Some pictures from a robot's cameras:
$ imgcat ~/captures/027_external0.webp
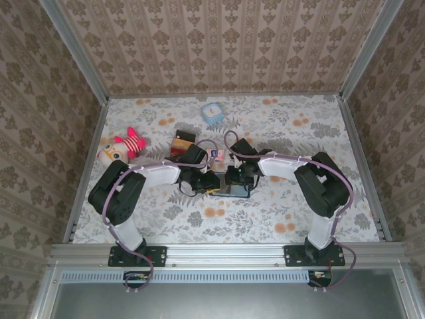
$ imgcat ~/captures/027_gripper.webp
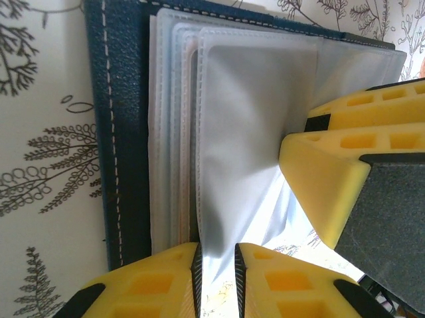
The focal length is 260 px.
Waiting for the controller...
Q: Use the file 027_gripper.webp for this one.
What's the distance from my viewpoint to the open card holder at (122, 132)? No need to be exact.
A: Looking through the camera, the open card holder at (122, 132) is about 68 millimeters away.
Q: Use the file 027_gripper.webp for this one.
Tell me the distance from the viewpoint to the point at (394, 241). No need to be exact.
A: The distance between the lens and the point at (394, 241) is 74 millimeters.
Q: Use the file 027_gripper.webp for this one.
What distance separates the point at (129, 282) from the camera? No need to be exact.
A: The camera's distance to the point at (129, 282) comes out to 64 millimeters.
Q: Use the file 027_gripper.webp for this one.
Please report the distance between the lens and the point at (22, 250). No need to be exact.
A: The point at (22, 250) lies at roughly 67 millimeters from the camera.
